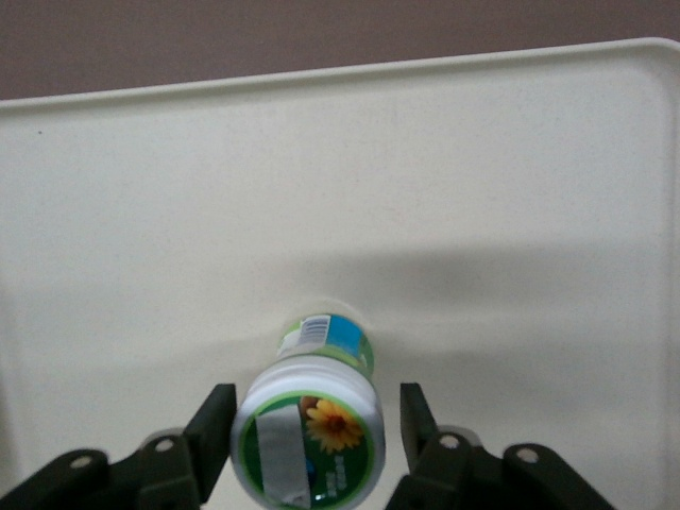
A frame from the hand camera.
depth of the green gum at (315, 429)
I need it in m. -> 0.138
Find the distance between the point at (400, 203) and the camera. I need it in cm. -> 21.1
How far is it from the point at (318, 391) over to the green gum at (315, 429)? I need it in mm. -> 13
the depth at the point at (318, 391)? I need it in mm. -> 138
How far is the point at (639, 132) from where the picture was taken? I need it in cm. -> 20.3
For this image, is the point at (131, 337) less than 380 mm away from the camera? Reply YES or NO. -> YES
